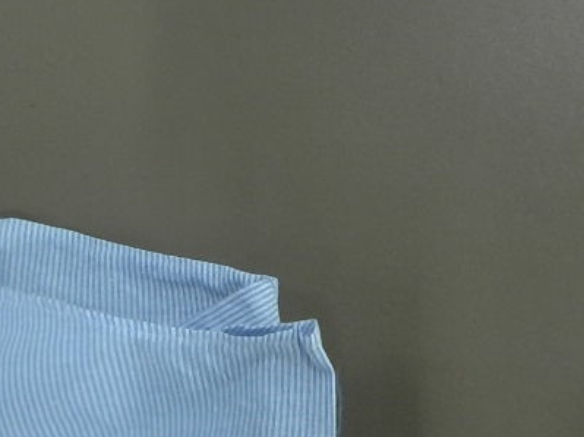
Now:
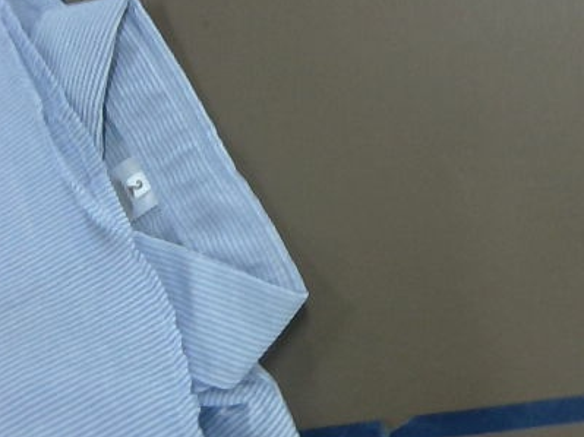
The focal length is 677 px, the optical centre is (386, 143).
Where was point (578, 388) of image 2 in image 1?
out of view
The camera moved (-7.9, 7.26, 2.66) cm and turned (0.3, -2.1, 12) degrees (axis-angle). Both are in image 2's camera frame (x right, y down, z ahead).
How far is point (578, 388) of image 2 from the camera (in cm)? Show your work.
In image 1: out of view, so can't triangulate
Depth by eye ≈ 25.5 cm
